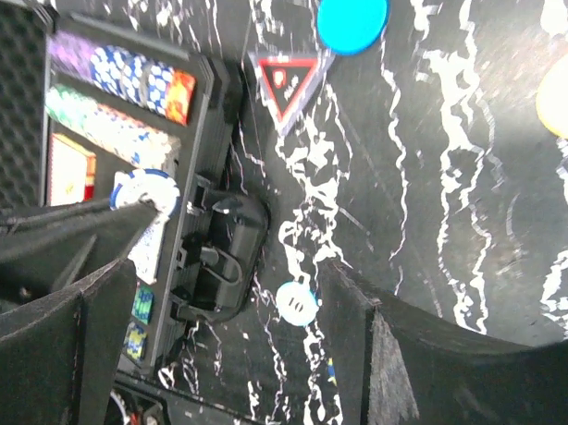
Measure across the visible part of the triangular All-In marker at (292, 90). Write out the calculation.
Actual size ≈ 5.2 cm
Endpoints: (291, 54), (293, 125)
Apparent size = √((293 - 291)² + (125 - 54)²) = 71 px
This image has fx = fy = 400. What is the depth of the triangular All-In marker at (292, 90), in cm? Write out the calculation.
Depth = focal length × actual size / apparent size = 400 × 5.2 / 71 = 29.3 cm
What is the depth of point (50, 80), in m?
0.417
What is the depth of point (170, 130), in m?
0.332
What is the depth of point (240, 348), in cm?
41.1
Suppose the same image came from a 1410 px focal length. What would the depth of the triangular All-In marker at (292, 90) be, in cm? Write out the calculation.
Depth = focal length × actual size / apparent size = 1410 × 5.2 / 71 = 103.3 cm
